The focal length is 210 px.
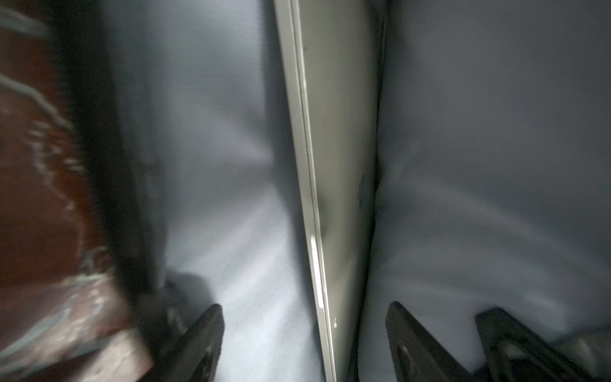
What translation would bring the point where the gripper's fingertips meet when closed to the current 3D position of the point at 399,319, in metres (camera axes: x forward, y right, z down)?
(-0.012, 0.037, -0.003)

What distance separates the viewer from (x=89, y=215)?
0.07m

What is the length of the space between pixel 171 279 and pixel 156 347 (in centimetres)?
2.8

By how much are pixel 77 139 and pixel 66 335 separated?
0.06m

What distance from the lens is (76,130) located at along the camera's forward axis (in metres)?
0.07

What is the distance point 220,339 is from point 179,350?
0.03 m

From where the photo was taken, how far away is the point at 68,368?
2.84 inches

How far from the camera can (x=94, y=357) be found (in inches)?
3.06

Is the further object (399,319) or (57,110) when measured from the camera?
(399,319)

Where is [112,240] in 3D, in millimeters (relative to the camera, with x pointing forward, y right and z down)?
(78, -70, 17)

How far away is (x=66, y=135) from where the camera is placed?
0.212 feet

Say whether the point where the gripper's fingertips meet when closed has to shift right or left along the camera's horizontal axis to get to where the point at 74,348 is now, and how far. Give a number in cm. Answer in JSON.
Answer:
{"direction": "left", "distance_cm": 7.8}

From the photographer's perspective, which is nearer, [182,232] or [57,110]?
[57,110]

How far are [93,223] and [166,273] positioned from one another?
0.115 ft

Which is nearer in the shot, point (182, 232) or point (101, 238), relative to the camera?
point (101, 238)

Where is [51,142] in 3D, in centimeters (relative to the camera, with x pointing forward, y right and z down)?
(6.3, -7.4, -1.3)

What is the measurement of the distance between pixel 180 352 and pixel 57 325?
0.135ft

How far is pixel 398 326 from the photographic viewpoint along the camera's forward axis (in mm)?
83

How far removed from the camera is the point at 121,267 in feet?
0.27

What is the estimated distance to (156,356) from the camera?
9.6 cm

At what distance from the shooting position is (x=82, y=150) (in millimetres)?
68

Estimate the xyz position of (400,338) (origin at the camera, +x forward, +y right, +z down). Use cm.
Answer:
(8.2, 3.7, 5.3)

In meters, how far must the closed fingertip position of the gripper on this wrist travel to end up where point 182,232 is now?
0.07
